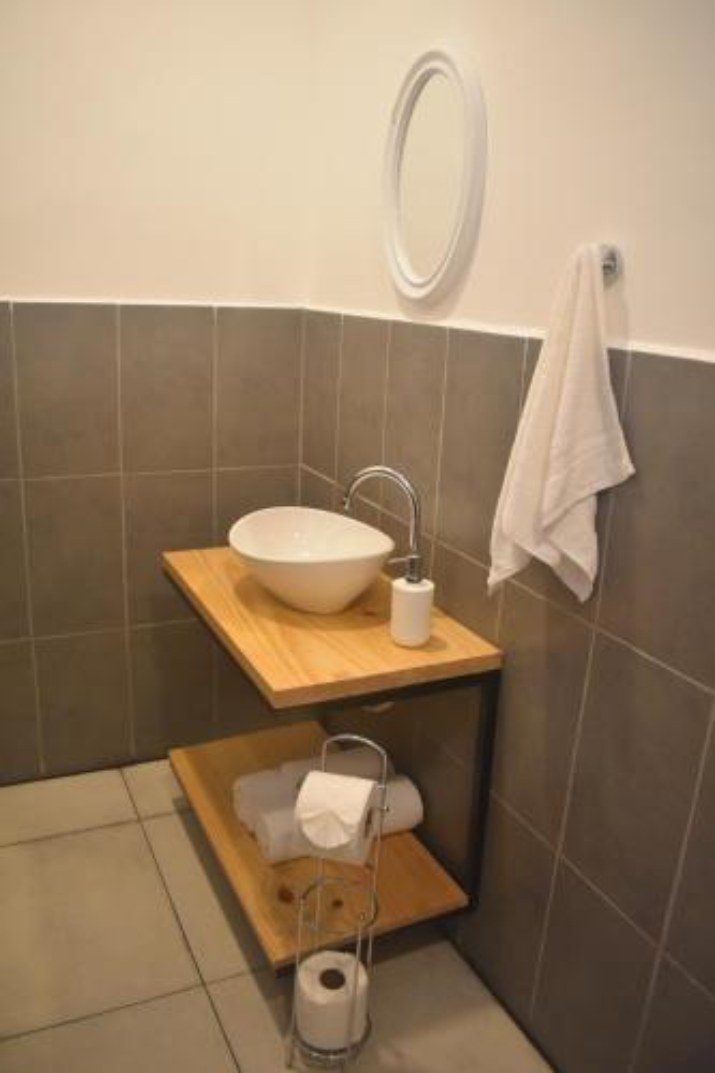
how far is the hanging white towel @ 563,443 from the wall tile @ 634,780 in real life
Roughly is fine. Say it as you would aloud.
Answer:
Two feet
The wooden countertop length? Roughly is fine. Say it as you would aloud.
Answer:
Two feet
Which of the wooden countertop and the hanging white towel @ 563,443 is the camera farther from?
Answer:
The wooden countertop
